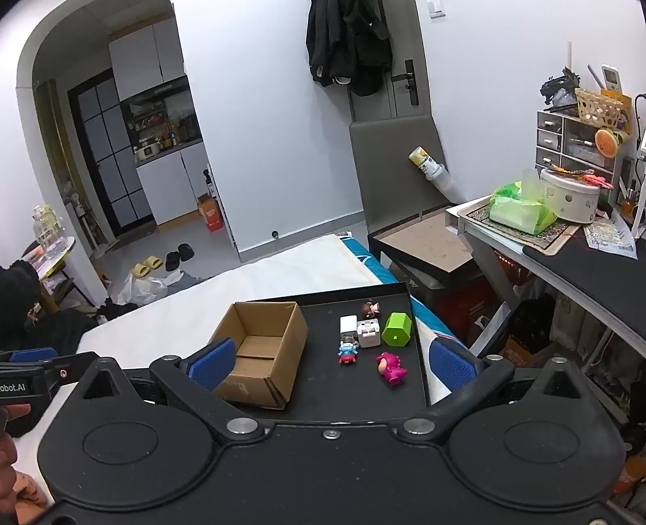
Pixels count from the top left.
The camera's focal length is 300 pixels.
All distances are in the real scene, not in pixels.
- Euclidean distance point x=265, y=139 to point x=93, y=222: 8.6 feet
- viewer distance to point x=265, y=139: 5.5 feet
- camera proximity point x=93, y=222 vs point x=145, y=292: point x=145, y=292
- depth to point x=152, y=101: 8.1 feet
